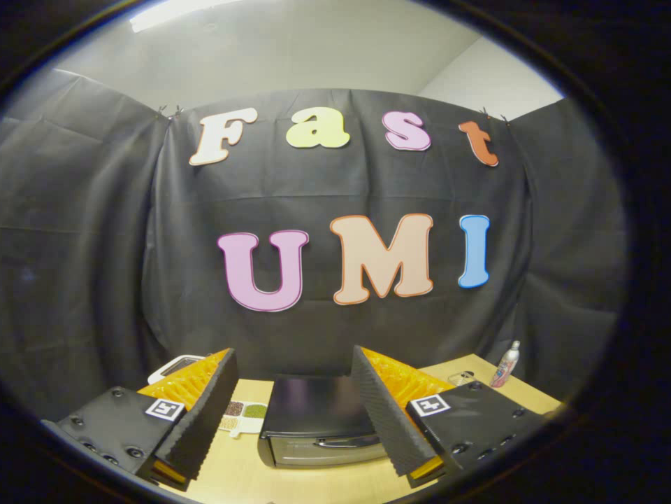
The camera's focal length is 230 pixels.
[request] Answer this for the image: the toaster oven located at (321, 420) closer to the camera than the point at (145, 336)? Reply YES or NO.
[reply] YES
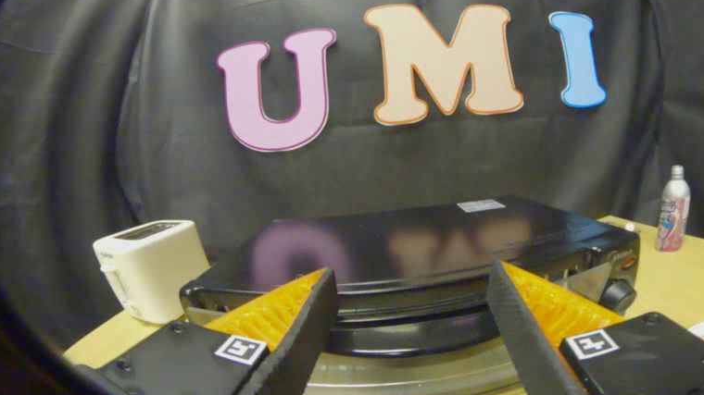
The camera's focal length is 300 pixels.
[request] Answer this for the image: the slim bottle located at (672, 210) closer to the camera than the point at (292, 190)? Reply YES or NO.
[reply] YES
